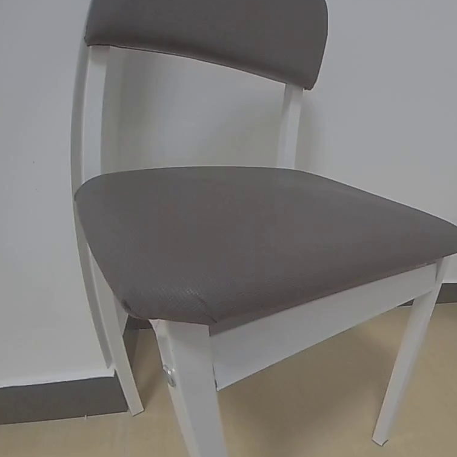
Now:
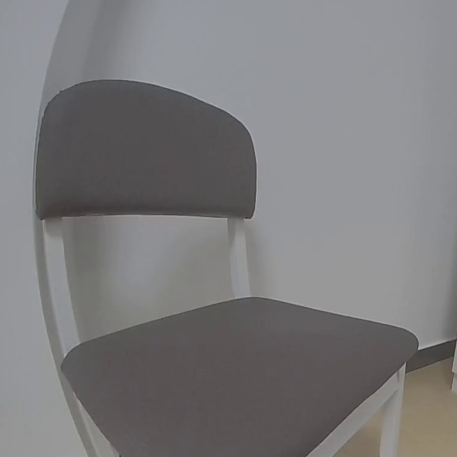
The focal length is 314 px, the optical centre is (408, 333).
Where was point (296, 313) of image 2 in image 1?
[338, 187]
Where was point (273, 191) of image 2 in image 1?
[340, 76]
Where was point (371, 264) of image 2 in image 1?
[427, 178]
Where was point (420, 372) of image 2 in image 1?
[452, 306]
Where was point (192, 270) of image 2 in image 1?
[238, 140]
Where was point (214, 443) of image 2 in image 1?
[201, 249]
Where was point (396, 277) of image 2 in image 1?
[451, 199]
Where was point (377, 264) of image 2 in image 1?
[434, 180]
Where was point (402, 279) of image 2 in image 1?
out of view
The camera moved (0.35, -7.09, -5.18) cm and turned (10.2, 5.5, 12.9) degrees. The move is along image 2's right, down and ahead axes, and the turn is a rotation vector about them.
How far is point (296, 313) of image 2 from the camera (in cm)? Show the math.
Match in image 1: (338, 187)
Lens distortion: too large to triangulate
Depth by eye: about 49.4 cm
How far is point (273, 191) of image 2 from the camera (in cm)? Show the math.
Match in image 1: (340, 76)
Lens distortion: too large to triangulate
Depth by eye: about 70.9 cm
